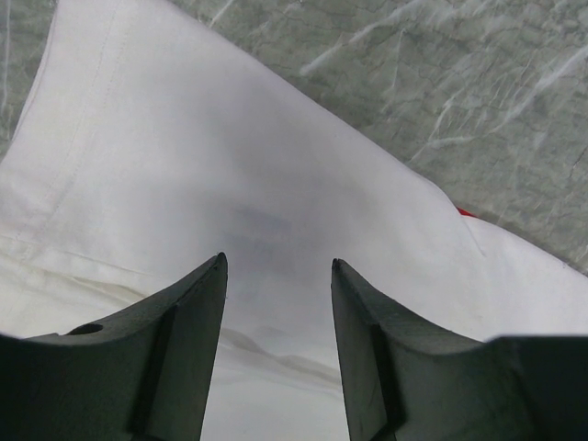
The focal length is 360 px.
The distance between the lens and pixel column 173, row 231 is 18.8 centimeters.
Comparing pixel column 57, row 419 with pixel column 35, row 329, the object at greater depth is pixel column 35, row 329.
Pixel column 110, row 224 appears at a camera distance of 17.8 centimeters.
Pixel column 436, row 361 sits 4.3 centimeters from the camera.
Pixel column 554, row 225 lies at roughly 24.8 centimeters from the camera.
